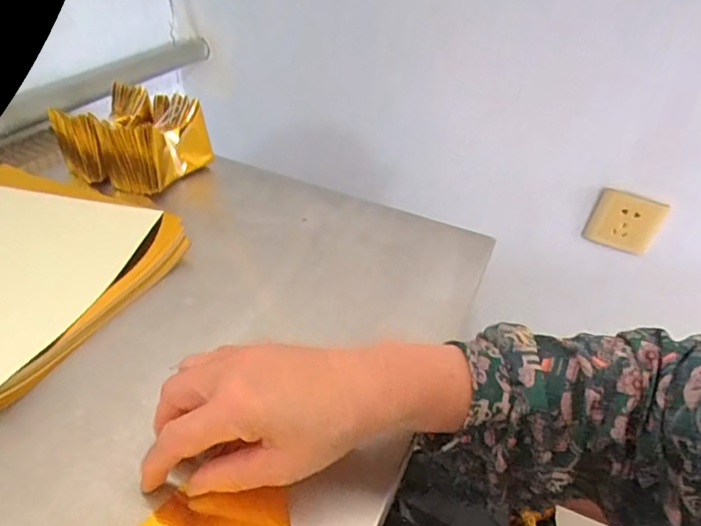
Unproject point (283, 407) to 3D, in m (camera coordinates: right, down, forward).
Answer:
(-0.037, 0.079, 0.287)

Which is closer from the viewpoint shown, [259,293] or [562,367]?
[562,367]

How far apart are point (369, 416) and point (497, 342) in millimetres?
97

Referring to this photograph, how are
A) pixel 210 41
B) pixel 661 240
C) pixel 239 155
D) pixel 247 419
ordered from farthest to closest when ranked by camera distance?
pixel 239 155, pixel 210 41, pixel 661 240, pixel 247 419

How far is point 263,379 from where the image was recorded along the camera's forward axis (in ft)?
0.97

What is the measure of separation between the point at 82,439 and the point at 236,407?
0.425 ft

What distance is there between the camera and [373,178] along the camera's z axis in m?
0.94

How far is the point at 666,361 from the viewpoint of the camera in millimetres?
327

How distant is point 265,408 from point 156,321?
0.18m

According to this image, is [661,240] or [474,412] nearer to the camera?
[474,412]

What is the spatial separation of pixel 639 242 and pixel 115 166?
69.1cm

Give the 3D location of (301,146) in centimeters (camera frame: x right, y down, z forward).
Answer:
(-8.7, -21.0, 94.8)

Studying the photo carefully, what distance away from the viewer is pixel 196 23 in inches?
33.31

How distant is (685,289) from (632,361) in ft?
1.71

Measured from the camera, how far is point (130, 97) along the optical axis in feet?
1.95

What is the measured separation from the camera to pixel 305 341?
42.9 centimetres

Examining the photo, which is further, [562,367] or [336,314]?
[336,314]

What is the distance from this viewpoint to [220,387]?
297 millimetres

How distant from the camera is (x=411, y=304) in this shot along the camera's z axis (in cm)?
46.6

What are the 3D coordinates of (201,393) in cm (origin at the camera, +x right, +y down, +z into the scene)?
(-8.6, 7.6, 30.5)

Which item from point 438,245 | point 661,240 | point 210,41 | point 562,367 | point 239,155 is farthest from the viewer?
point 239,155

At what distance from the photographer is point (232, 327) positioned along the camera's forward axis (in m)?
0.43

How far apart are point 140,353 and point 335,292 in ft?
0.55
